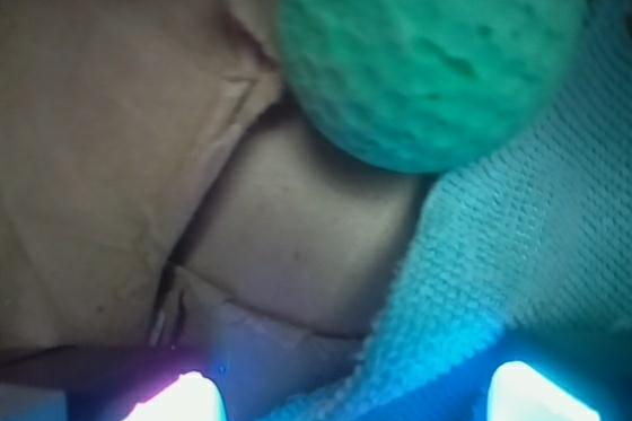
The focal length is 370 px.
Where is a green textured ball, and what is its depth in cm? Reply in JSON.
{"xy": [420, 64], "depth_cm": 3.7}
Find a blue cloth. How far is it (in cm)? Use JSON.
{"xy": [585, 227], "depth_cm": 6.8}
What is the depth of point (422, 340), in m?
0.06
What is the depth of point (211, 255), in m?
0.07
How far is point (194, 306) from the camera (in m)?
0.07
